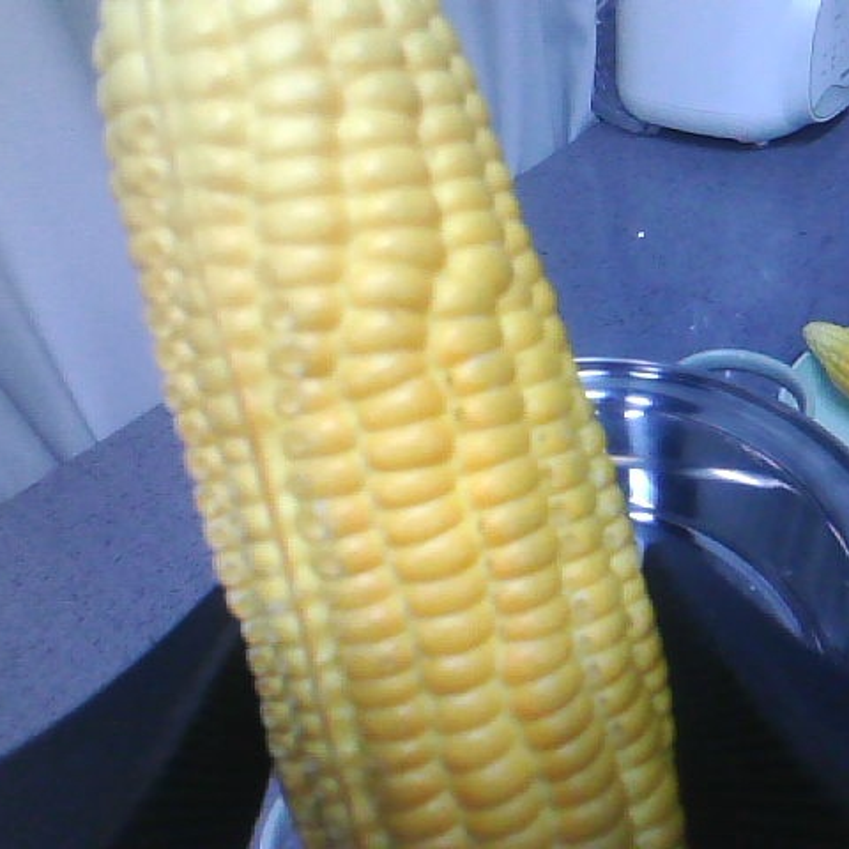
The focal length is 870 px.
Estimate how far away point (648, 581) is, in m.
0.10
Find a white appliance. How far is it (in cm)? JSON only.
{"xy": [726, 69], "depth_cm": 73.7}
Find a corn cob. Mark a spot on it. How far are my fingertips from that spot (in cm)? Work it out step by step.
Where the fingertips would meet: at (461, 607), depth ≈ 12.0 cm
Corn cob: at (407, 496), depth ≈ 8.4 cm
Ahead = object depth - fingertip depth = 8.4 - 12.0 = -3.6 cm
Right of the fingertips ≈ -0.5 cm
Down from the fingertips ≈ -2.0 cm
Distance = √(ahead² + right² + down²) = √((-3.6)² + (-0.5)² + (-2.0)²) = 4.1 cm
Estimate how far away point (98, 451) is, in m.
0.64
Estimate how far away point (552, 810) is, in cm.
8.9
